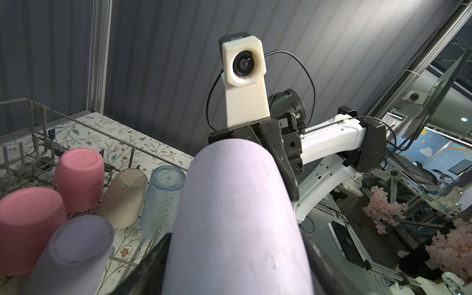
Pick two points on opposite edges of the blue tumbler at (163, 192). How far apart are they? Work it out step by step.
Actual span ≈ 15.0 cm
Edges: (152, 239), (170, 165)
Span in the image = √((170 − 152)² + (239 − 165)²) = 76 px
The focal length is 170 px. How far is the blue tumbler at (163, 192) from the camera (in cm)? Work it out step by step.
Distance = focal length × actual span / span in the image = 170 × 15.0 / 76 = 33.6 cm
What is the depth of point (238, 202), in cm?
7.1
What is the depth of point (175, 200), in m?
0.33
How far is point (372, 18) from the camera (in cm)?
52.1
